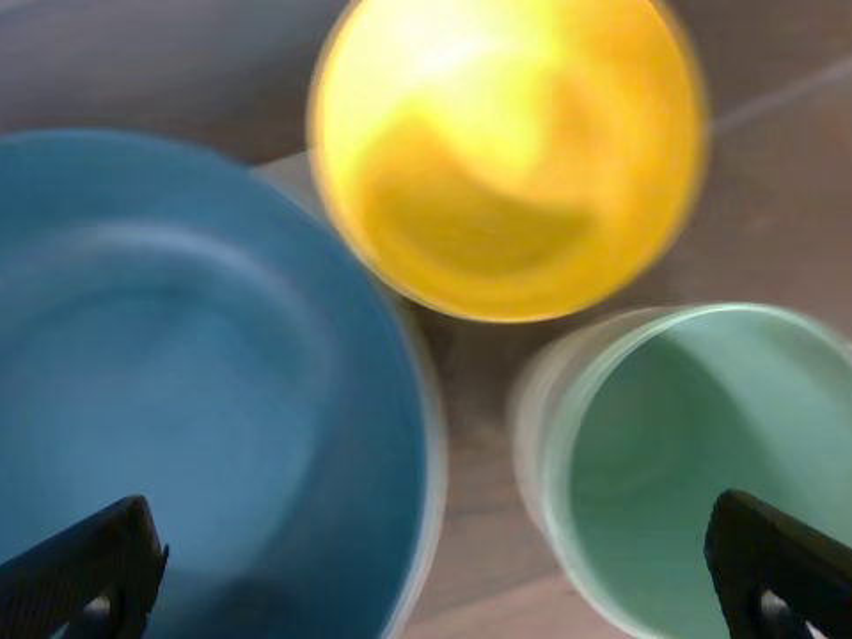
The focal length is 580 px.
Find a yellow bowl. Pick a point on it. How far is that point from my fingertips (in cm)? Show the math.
Where the fingertips would meet: pixel (435, 524), depth ≈ 9.5 cm
Yellow bowl: pixel (506, 112), depth ≈ 22.8 cm
Ahead = object depth - fingertip depth = 22.8 - 9.5 = 13.3 cm
Right of the fingertips ≈ 2.7 cm
Down from the fingertips ≈ -11.6 cm
Straight-line distance = √(ahead² + right² + down²) = √(13.3² + 2.7² + (-11.6)²) = 17.9 cm
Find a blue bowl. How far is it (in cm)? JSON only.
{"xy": [141, 339], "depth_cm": 21.5}
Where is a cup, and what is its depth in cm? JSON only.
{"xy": [689, 402], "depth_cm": 23.0}
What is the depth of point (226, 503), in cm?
21.5
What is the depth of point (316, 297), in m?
0.203
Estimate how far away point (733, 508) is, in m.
0.089
